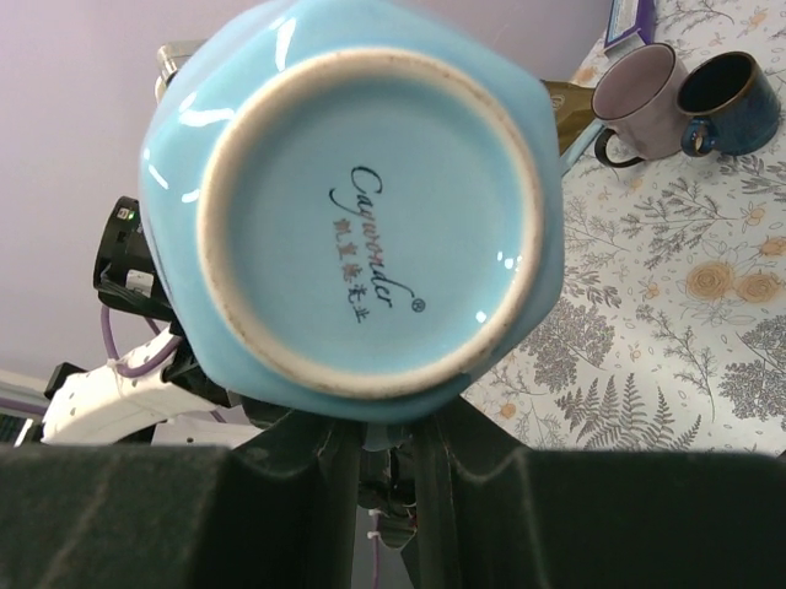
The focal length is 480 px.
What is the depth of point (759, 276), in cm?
40.9
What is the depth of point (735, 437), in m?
0.378
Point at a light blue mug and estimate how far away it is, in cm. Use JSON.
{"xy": [353, 195], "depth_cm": 6.4}
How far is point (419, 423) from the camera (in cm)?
9.1
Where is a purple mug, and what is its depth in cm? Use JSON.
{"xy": [634, 98], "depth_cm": 51.8}
